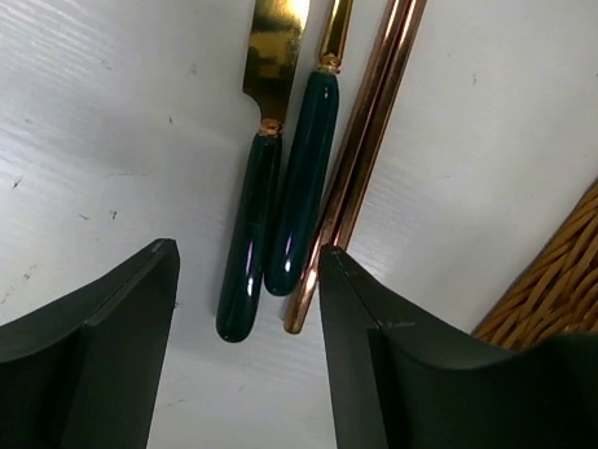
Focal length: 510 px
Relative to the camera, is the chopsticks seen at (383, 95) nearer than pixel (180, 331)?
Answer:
yes
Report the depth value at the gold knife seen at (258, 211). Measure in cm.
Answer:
17.2 cm
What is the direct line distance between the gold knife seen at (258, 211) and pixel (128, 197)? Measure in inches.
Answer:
1.7 in
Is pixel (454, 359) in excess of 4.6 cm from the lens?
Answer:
yes
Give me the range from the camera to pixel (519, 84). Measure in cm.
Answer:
18.0 cm
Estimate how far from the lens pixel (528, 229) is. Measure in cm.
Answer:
21.2 cm
